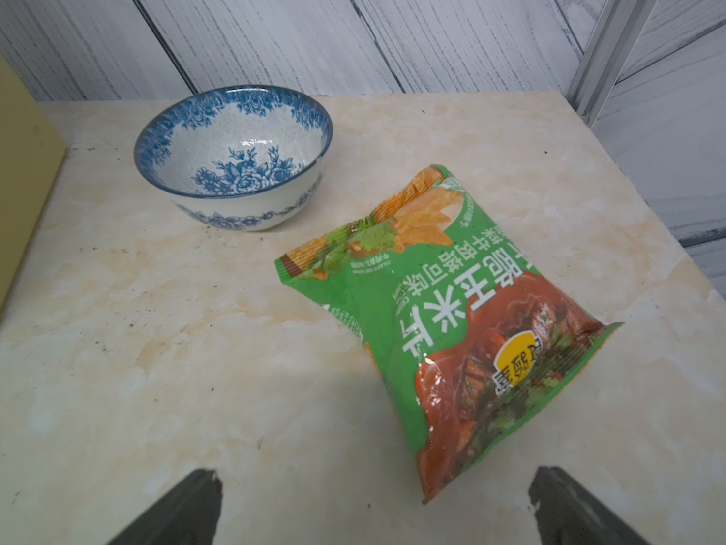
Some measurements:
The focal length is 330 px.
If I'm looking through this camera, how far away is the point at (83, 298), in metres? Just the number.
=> 0.208
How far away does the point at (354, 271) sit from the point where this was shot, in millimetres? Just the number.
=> 153
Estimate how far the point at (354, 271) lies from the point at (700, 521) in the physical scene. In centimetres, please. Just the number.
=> 18.2
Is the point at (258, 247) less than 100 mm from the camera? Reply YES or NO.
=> NO.
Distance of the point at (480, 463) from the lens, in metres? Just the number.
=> 0.148
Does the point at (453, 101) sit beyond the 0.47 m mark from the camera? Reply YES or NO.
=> NO.
